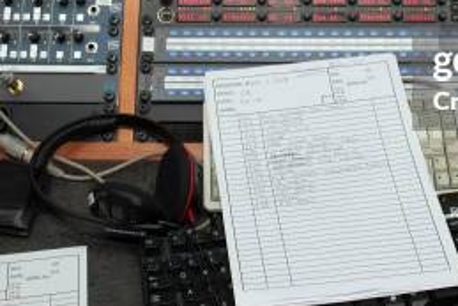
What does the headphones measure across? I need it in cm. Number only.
18

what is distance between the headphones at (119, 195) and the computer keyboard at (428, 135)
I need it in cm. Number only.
35

